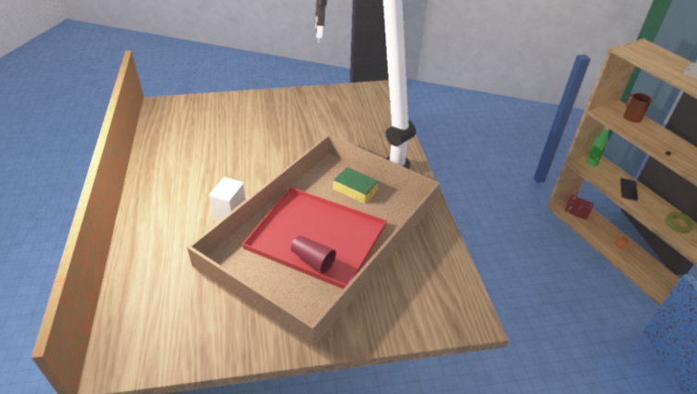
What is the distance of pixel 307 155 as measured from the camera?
62.90 inches

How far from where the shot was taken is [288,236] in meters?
1.427

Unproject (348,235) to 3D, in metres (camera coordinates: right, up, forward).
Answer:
(-0.001, -0.106, 1.437)

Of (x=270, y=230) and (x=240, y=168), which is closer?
(x=270, y=230)

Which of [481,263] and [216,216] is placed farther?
[481,263]

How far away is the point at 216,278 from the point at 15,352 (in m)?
1.445

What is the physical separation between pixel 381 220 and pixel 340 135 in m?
0.442

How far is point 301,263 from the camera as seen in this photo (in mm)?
1359

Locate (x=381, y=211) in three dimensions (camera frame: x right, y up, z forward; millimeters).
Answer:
(94, -42, 1515)

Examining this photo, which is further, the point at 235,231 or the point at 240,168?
the point at 240,168

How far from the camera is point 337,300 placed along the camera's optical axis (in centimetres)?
119.3

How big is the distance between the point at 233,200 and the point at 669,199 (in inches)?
85.68

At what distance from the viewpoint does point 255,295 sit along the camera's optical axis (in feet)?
3.996

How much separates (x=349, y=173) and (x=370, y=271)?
0.374 meters

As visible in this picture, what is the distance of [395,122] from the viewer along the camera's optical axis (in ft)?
4.977

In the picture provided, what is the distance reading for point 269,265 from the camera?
135.5cm

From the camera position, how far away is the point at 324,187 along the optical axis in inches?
62.41

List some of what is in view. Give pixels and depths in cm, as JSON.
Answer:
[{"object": "box", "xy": [226, 197], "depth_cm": 140.2}, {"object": "sponge", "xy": [355, 185], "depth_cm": 153.4}, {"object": "tray", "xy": [319, 227], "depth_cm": 145.7}, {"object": "cup", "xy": [314, 253], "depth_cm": 130.6}]
